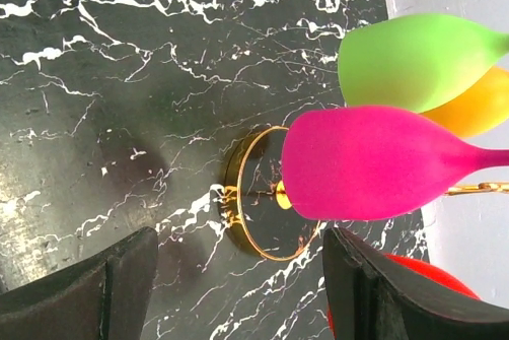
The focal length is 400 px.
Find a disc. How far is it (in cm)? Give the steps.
Position in the image: (267, 226)
Opposite edges: (243, 140), (285, 259)
Apparent span = √((285 - 243)² + (259 - 140)²) = 126 px
Real span ≈ 14.5 cm
Depth = focal length × real span / apparent span = 400 × 14.5 / 126 = 46.0 cm
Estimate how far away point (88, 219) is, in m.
0.318
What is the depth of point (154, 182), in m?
0.362
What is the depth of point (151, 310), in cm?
35.8
